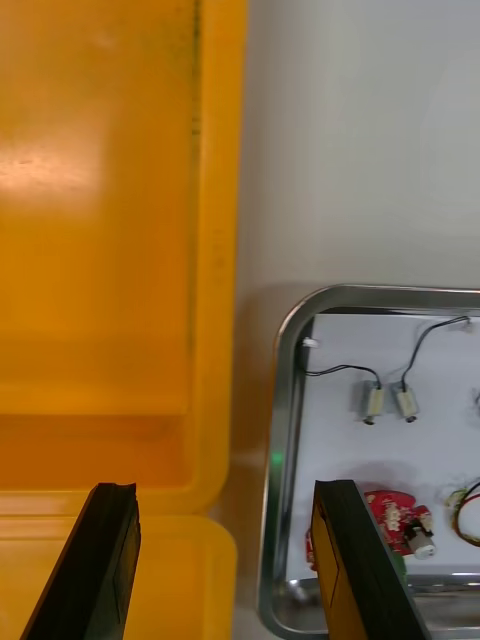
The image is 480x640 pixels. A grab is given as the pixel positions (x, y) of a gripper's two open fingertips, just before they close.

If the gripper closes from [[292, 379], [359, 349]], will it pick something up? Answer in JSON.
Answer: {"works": false, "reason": "misses"}

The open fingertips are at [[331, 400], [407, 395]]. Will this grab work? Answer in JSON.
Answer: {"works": true}

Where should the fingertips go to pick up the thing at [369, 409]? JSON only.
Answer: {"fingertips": [[346, 393], [393, 392]]}

